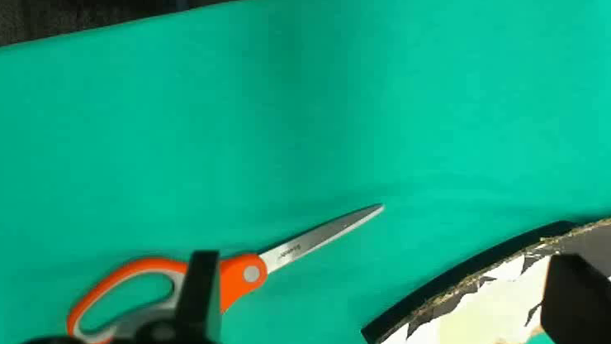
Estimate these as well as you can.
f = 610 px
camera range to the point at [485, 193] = 17.0 inches.
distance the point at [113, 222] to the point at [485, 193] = 9.9 inches.
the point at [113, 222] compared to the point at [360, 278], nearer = The point at [113, 222].
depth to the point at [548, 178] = 17.7 inches.
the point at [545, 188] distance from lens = 17.7 inches.
